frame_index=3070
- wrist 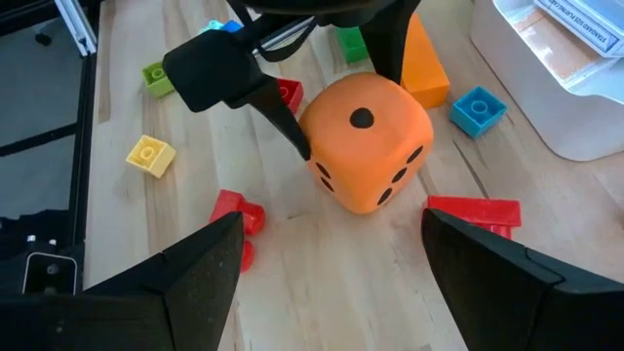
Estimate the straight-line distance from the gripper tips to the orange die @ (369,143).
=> The orange die @ (369,143) is 11.2 cm away.
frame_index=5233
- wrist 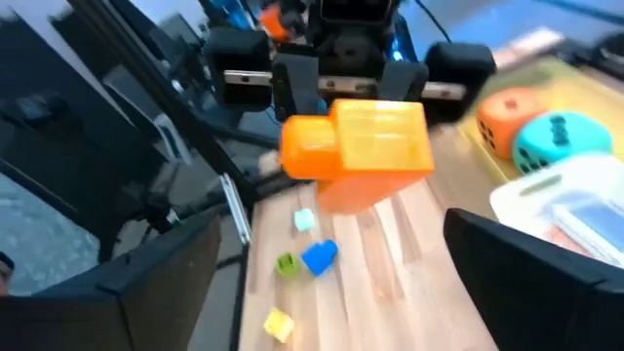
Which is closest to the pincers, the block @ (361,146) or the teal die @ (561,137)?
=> Should be the block.
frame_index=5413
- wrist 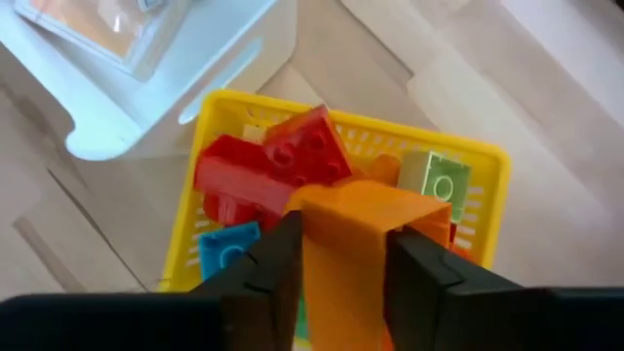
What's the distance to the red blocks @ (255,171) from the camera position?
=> Depth: 14.2 cm.
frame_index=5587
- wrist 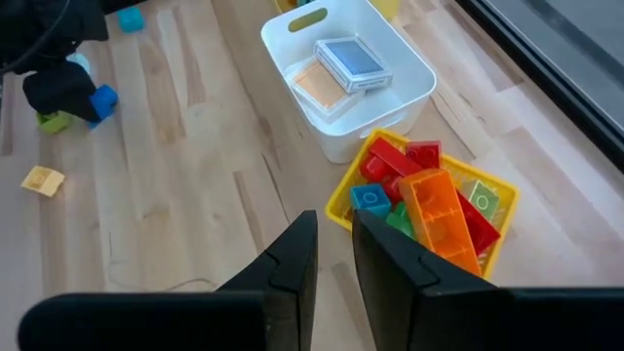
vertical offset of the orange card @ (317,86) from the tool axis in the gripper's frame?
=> Around 1.7 cm up, I think.
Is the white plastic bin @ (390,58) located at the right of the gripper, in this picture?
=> yes
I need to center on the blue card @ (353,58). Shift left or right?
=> Right.
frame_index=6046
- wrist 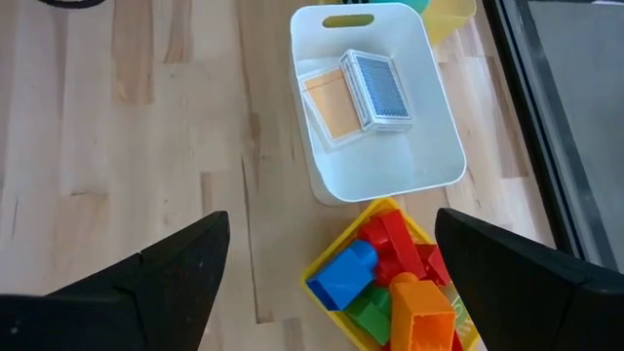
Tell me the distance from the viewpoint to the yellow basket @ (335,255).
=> Its depth is about 25.8 cm.
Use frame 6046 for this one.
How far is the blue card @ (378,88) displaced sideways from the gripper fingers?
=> 6.4 cm right or so.
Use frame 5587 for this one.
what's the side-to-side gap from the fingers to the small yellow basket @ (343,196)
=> Close to 2.3 cm right.
